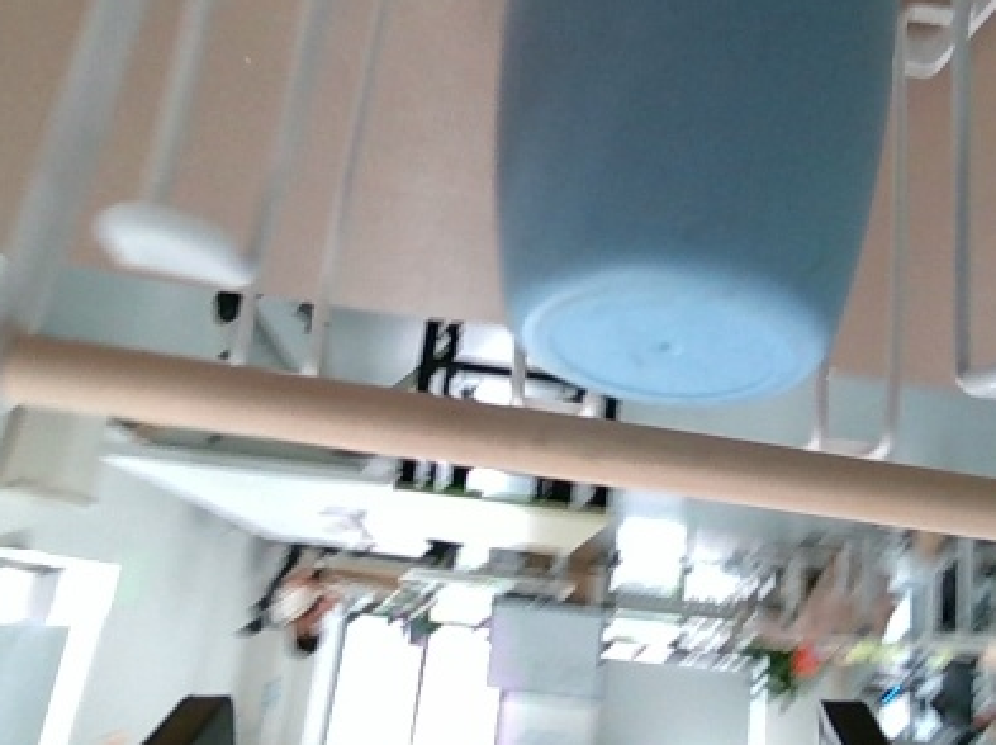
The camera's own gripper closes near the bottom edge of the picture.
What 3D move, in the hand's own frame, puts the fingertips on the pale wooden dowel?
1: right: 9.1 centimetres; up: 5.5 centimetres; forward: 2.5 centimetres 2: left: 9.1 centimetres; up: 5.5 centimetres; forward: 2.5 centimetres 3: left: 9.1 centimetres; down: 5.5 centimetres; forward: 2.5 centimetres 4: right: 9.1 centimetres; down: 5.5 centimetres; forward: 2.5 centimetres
2: left: 9.1 centimetres; up: 5.5 centimetres; forward: 2.5 centimetres
